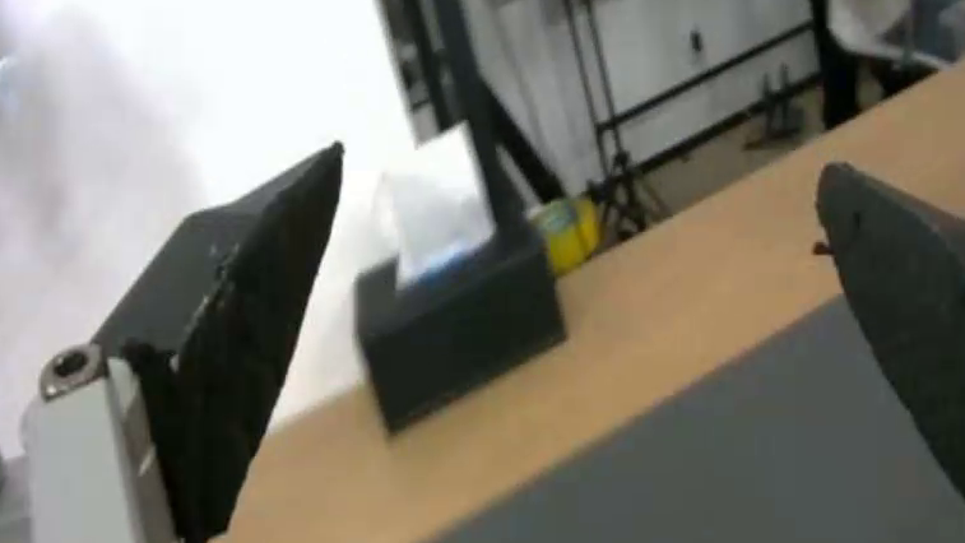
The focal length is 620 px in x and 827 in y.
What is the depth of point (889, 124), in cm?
81.4
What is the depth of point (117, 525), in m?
0.063
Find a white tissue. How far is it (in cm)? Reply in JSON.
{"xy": [435, 208], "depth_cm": 65.8}
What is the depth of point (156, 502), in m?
0.075
